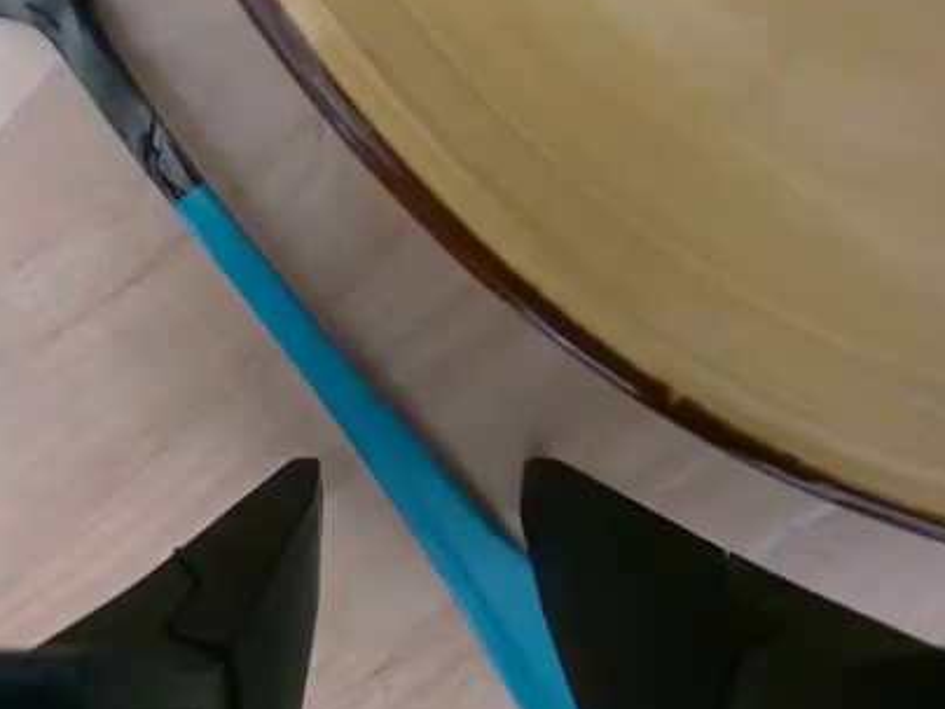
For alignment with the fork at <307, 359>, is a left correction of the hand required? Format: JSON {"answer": true}
